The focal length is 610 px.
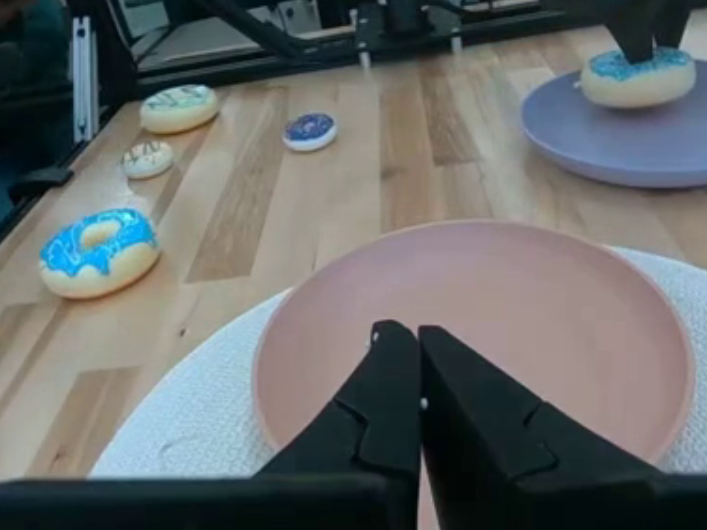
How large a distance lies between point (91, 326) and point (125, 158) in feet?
0.78

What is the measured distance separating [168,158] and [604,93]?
0.38 metres

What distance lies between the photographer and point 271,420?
265 millimetres

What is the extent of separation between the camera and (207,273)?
16.25 inches

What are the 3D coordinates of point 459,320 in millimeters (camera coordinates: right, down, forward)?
(56, 29, 322)

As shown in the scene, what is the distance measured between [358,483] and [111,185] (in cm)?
57.4

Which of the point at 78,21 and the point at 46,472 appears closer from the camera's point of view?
the point at 46,472

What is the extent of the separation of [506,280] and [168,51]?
65.3 cm

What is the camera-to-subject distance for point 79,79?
677mm

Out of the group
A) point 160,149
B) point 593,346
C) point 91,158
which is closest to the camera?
point 593,346

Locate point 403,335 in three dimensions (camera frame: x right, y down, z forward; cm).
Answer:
(0.8, 1.2, 10.1)

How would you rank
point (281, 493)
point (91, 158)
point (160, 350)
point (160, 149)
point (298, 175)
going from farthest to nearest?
1. point (91, 158)
2. point (160, 149)
3. point (298, 175)
4. point (160, 350)
5. point (281, 493)

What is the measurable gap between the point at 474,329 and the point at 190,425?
0.15 meters

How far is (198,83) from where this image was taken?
2.427ft

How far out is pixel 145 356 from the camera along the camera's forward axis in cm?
35.3

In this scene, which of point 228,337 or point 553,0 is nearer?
point 228,337

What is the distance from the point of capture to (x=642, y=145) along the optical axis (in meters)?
0.44

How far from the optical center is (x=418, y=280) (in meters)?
0.35

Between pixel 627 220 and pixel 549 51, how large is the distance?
0.34m

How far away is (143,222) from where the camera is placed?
16.90 inches

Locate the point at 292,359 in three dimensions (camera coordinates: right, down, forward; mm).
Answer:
(-30, 47, 303)

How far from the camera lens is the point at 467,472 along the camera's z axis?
0.07 meters

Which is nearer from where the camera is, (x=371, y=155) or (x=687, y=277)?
(x=687, y=277)
